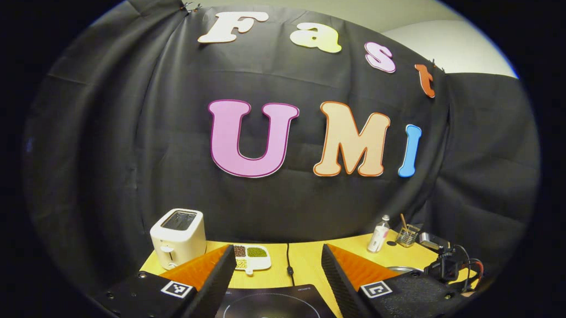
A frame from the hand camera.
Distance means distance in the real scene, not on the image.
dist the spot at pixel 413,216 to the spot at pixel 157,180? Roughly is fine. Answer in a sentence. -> They're about 53 in apart.
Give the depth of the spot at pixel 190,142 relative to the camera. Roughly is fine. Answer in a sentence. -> Its depth is about 22 in.
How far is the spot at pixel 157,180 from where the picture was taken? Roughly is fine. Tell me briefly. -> About 21 in.
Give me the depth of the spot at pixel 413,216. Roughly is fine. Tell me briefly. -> Looks like 32 in.
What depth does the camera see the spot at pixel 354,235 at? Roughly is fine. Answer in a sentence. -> It's 29 in away.
